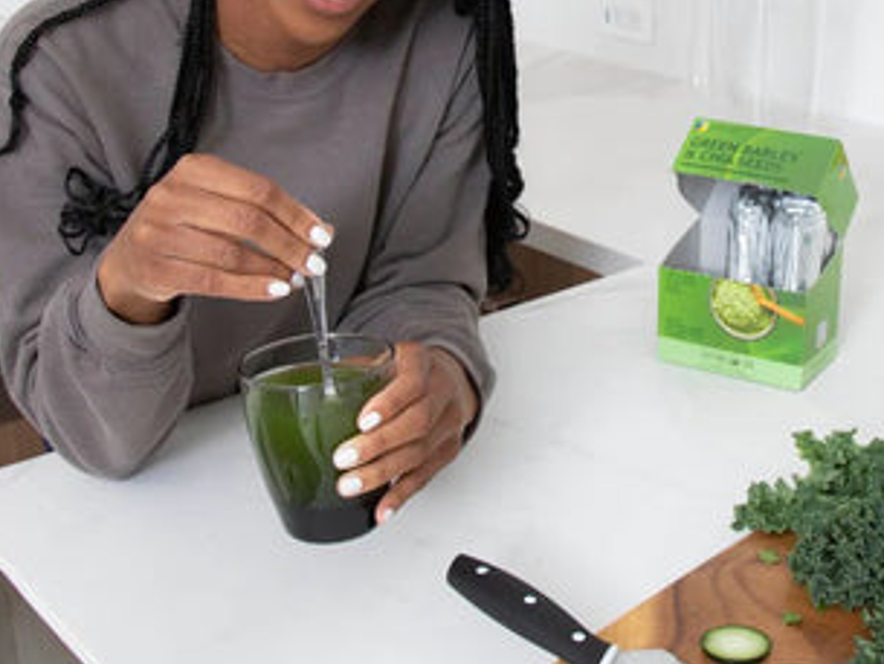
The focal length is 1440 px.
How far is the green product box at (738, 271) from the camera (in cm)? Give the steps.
Opposite edges: (774, 128), (736, 379)
Actual size: about 22.4 cm
Size in the image = sqrt((774 - 736)^2 + (379 - 128)^2) = 254 px
Distance from the camera = focal length * actual size / size in the image = 1440 * 22.4 / 254 = 127.0 cm
